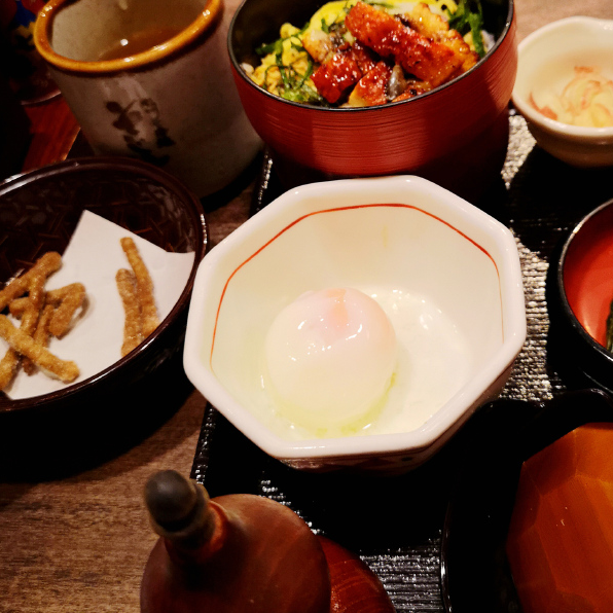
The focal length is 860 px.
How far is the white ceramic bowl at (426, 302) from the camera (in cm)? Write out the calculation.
Opposite edges: (186, 323), (526, 323)
Physical size ≈ 12.2 cm
Apparent size = 526 - 186 = 340 px
Distance from the camera = focal length × physical size / apparent size = 860 × 12.2 / 340 = 30.9 cm
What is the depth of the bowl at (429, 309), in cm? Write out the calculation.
Opposite edges: (187, 324), (525, 324)
Physical size ≈ 12.2 cm
Apparent size = 525 - 187 = 338 px
Distance from the camera = focal length × physical size / apparent size = 860 × 12.2 / 338 = 31.0 cm
